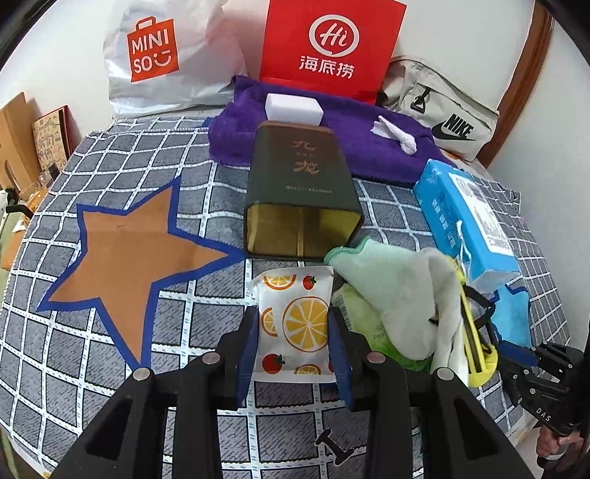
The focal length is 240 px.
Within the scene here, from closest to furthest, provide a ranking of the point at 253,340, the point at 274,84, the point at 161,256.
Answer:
the point at 253,340 → the point at 161,256 → the point at 274,84

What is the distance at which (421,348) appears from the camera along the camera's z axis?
118 millimetres

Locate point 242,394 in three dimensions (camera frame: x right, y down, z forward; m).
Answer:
(-0.018, 0.051, 0.065)

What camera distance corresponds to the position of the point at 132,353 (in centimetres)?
11.8

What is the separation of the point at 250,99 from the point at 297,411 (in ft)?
1.250

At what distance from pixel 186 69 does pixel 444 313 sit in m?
0.407

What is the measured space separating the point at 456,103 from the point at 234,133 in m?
0.475

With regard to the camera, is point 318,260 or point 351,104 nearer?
point 318,260

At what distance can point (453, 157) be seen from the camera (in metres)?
0.439

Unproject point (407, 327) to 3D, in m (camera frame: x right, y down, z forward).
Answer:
(0.069, 0.052, 0.125)

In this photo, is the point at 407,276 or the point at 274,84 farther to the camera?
the point at 274,84

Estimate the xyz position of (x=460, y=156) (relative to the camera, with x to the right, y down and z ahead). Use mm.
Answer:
(409, -214, 456)

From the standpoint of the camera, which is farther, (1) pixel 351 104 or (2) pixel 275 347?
(1) pixel 351 104

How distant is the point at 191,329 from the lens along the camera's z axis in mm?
139

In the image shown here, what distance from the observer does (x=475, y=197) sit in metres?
0.219

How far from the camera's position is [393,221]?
0.246 metres

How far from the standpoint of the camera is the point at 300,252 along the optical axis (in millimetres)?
185

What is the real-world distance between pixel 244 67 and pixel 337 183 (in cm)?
33.3

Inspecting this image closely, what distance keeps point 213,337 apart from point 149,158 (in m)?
0.231

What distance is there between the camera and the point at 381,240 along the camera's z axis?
21.8 centimetres

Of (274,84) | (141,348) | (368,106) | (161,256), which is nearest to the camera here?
(141,348)

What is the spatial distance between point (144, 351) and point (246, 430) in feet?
0.277

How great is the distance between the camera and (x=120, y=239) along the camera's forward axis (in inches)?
6.58
